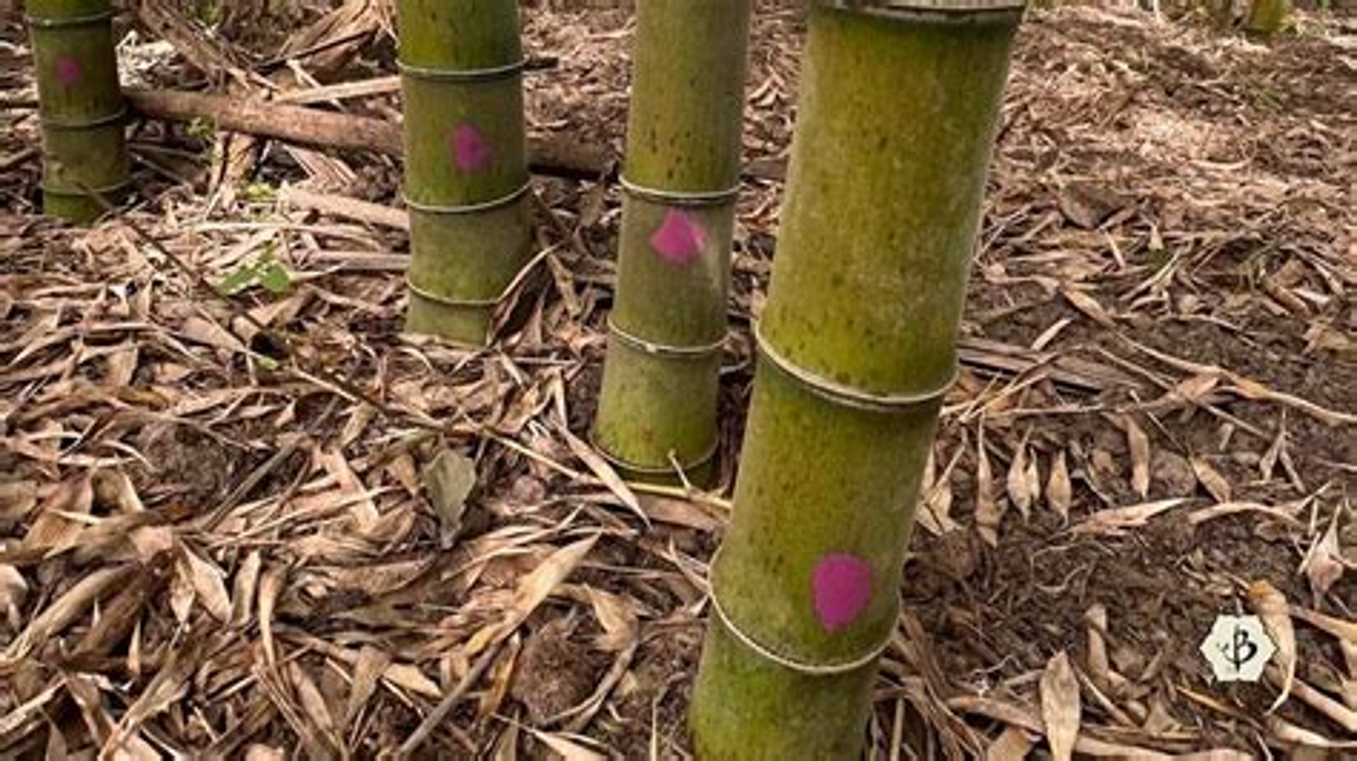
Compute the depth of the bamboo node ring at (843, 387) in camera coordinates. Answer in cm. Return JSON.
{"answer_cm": 96.6}
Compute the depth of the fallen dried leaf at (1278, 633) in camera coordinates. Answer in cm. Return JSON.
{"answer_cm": 122.7}
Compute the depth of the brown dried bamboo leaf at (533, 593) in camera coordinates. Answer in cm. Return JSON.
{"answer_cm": 123.0}
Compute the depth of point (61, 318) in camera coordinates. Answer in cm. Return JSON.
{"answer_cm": 151.1}
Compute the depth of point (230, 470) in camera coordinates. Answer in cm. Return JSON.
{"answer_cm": 133.4}
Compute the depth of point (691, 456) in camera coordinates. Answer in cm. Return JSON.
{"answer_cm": 133.0}
